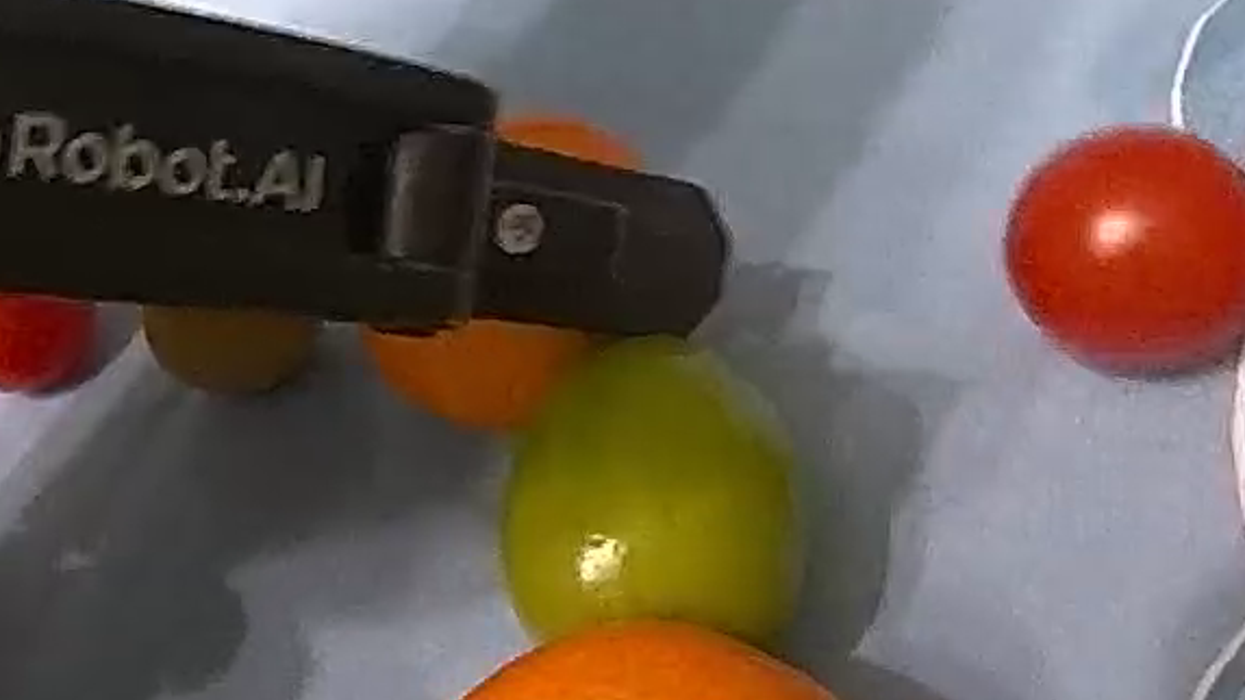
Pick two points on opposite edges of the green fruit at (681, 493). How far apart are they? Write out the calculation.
True size ≈ 3.2 cm
Edge pixels: (503, 488), (799, 497)
Size in pixels = √((799 − 503)² + (497 − 488)²) = 296 px
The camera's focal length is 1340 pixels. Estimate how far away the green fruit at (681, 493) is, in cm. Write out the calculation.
Distance = focal length × true size ÷ size in pixels = 1340 × 3.2 ÷ 296 = 14.5 cm
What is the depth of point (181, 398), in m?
0.201
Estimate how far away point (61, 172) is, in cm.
7.1
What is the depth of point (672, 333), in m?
0.156
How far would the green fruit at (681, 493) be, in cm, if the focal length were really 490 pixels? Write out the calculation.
Distance = focal length × true size ÷ size in pixels = 490 × 3.2 ÷ 296 = 5.3 cm
